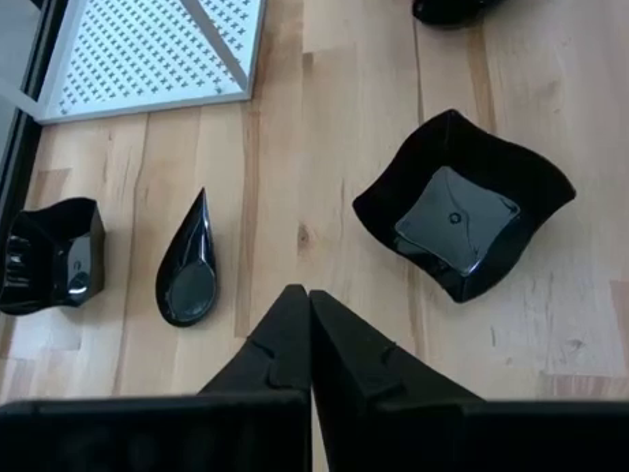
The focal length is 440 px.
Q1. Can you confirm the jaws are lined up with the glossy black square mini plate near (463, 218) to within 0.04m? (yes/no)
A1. no

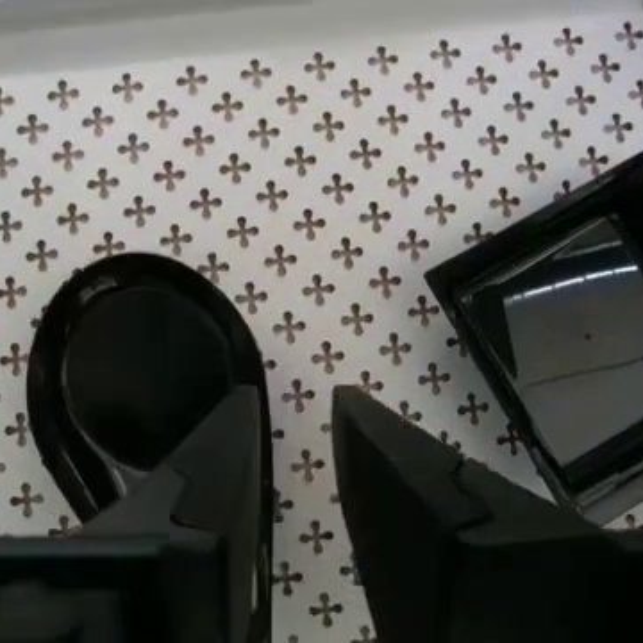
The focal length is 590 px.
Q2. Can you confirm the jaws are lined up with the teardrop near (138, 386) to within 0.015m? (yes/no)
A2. no

